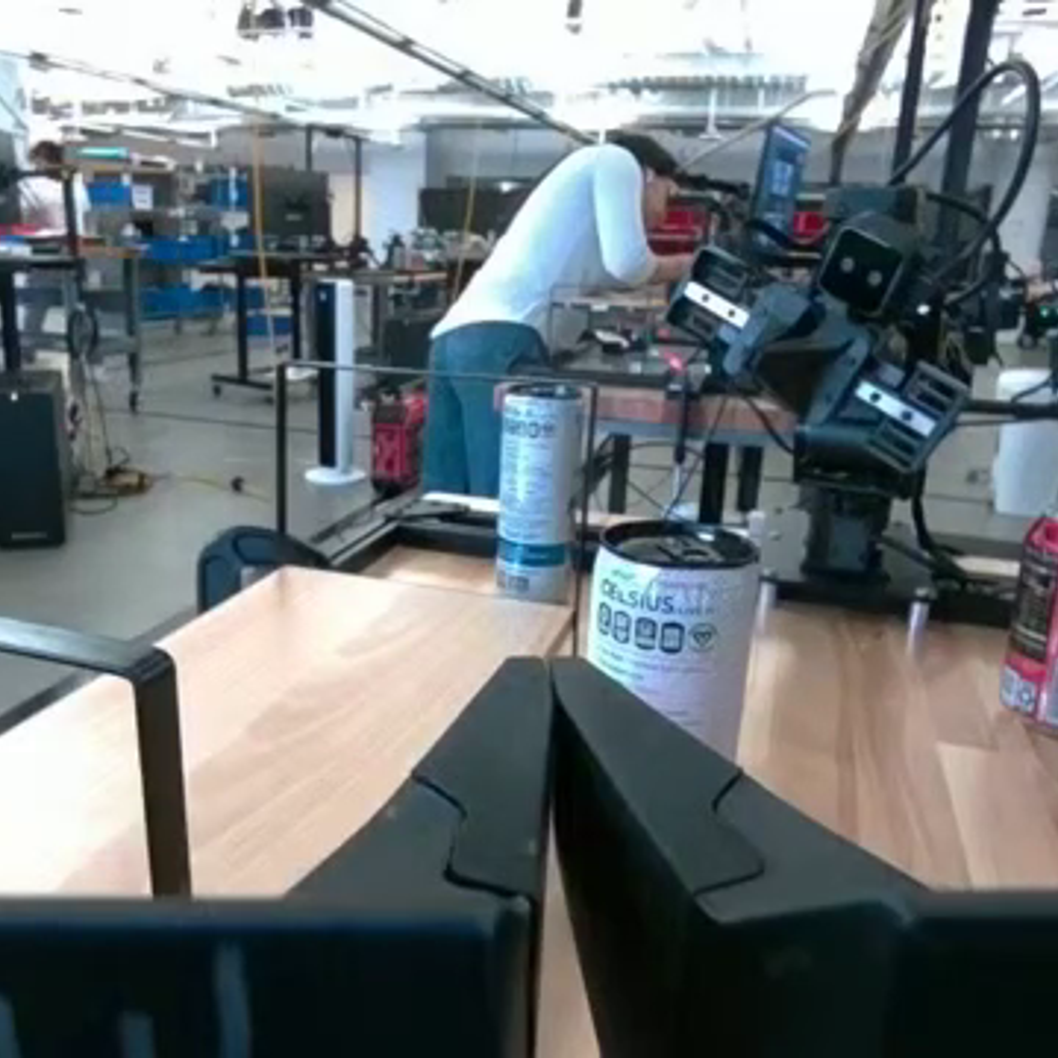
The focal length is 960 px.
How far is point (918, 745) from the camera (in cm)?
52.2
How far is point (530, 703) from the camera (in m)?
0.09
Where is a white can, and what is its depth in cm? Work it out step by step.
Pixel: (677, 571)
Edge pixels: (593, 626), (751, 646)
Apparent span = sqrt((751 - 593)^2 + (646 - 626)^2) = 159 px
True span: about 5.5 cm
Distance = focal length * true span / apparent span = 960 * 5.5 / 159 = 33.2 cm
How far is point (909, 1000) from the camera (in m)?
0.04
